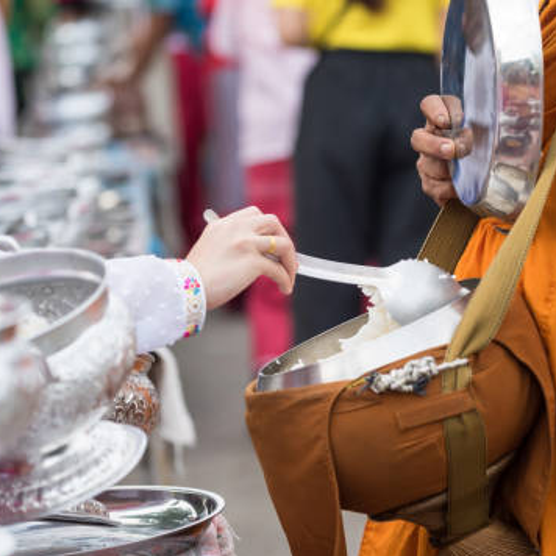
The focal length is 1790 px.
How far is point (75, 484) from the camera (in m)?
1.46
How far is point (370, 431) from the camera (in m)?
1.68
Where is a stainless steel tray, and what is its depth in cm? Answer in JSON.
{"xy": [121, 542], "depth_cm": 164.0}
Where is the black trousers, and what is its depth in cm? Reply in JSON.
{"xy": [356, 172], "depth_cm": 383.5}
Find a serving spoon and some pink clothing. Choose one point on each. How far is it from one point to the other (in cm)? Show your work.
Serving spoon: pixel (388, 281), depth ≈ 179.5 cm
Pink clothing: pixel (264, 289), depth ≈ 449.9 cm
Offset in the image plane ≈ 37.5 cm
Depth offset = 449.9 − 179.5 = 270.4 cm
Distance = √(offset in the image plane² + depth offset²) = √(37.5² + 270.4²) = 273.0 cm
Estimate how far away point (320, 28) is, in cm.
381.9
